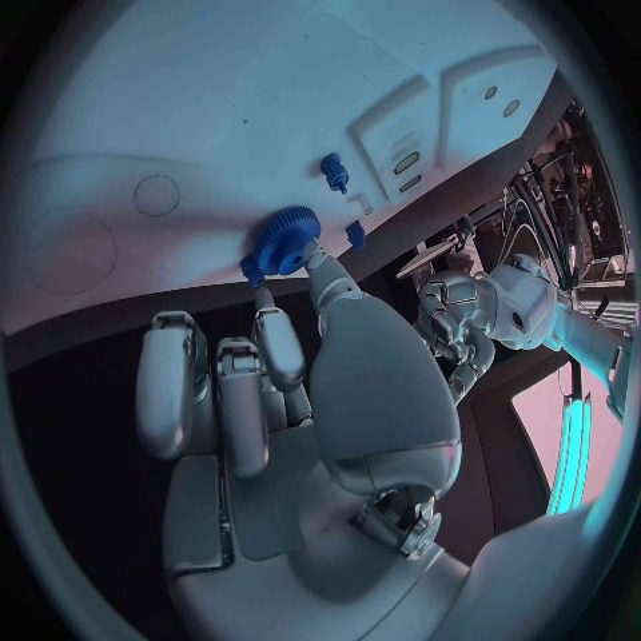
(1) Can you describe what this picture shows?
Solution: A silver robot hand holds a blue toothed wheel at the edge of a pale table, with a few other blue parts nearby and another robot hand in the background.
(2) Please verify whether the lens is less than 0.4 m from the surface at (346, 262). Answer yes or no.
Solution: Yes.
(3) Compute the depth of the small blue peg at pixel (331, 166) in camera coordinates. Report lengths in m. Leave out the unit.
Solution: 0.097
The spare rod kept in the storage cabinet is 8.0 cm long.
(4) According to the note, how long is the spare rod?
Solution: 8.0 cm
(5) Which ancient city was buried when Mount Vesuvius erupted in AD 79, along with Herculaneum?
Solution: Pompeii was buried by the eruption.
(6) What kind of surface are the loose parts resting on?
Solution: A pale, smooth tabletop
(7) How much farther from the camera is the surface at (391, 247) than the point at pixel (277, 239) (m)? Leave out the unit.
Solution: 0.276
